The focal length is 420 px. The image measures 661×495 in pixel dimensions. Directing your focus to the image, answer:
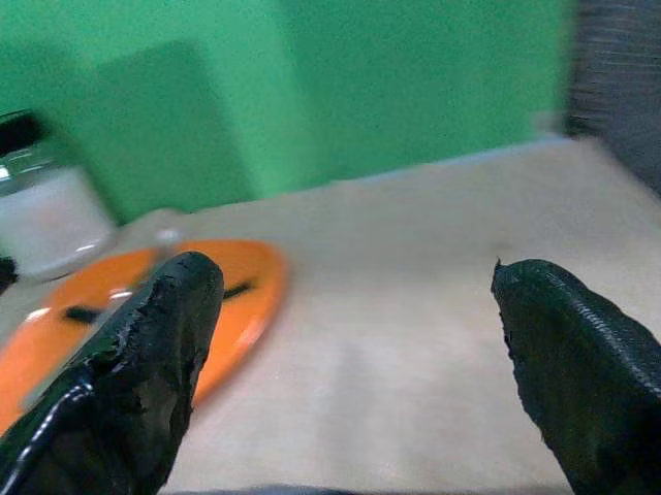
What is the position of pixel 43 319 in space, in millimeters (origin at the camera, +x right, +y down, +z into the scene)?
(-257, 69, 374)

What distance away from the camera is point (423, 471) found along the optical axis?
182mm

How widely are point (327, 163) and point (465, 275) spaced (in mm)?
228

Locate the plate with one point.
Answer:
(229,301)

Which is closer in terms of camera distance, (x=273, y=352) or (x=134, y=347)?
(x=134, y=347)

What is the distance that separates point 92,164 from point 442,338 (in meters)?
0.455

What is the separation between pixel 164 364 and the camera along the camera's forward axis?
68 mm

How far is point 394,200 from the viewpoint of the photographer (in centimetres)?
40.5

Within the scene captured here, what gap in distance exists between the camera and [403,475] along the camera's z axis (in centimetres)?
18.3

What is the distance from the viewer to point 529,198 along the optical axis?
348 mm

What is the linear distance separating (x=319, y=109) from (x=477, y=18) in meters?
0.168

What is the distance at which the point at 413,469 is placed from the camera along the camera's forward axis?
184 mm

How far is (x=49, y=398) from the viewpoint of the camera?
57mm

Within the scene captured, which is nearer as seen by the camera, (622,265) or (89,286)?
(622,265)

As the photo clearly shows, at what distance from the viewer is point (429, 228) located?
35.1 cm

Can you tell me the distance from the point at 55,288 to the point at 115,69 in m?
0.238

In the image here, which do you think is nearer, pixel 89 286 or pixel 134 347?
pixel 134 347

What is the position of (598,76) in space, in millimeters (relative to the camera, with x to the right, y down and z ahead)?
(300, -185, 464)
